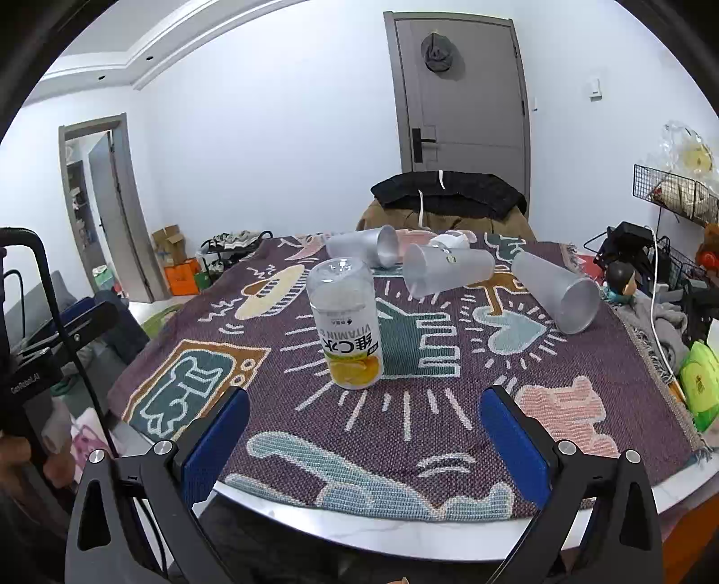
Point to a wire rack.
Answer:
(674,193)

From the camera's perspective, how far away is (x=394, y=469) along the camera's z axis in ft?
0.675

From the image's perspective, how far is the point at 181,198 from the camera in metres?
2.005

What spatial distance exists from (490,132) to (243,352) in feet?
6.188

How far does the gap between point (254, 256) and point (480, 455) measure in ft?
2.134

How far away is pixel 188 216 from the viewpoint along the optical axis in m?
2.099

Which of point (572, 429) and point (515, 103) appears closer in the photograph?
point (572, 429)

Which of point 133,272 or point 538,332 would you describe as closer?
point 538,332

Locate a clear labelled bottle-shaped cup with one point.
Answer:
(346, 324)

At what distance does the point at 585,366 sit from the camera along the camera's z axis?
0.838 feet

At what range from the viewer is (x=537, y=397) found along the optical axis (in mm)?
241

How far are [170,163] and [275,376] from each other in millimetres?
2654

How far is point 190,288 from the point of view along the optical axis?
2354 millimetres

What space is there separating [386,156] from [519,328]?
166.0cm

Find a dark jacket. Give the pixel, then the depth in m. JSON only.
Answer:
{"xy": [450, 193], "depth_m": 0.780}

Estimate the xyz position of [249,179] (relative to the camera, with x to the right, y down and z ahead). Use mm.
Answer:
(-887, -1004, 1852)

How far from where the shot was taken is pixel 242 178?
1854 mm

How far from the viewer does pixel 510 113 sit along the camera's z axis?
1292 mm

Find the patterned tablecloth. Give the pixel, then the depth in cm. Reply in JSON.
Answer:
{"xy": [405, 413], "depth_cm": 25.9}

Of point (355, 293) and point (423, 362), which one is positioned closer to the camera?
point (355, 293)

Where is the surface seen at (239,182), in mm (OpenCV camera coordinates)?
(-984, -1001, 1874)
